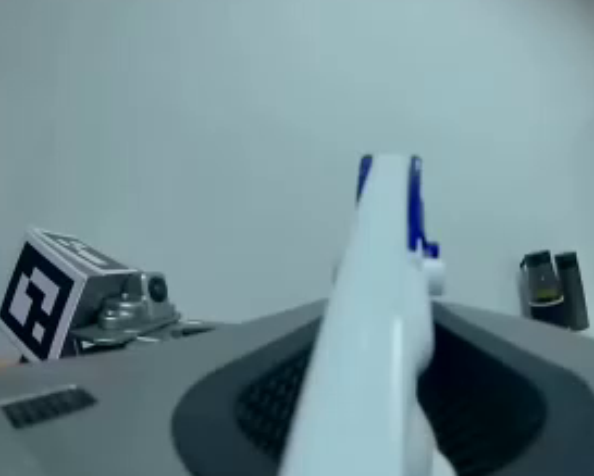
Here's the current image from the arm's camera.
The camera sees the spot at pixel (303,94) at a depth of 76 centimeters.
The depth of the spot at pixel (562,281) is 70 centimeters.
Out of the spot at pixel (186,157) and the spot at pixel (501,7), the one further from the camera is the spot at pixel (501,7).
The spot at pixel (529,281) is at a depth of 72 centimeters.
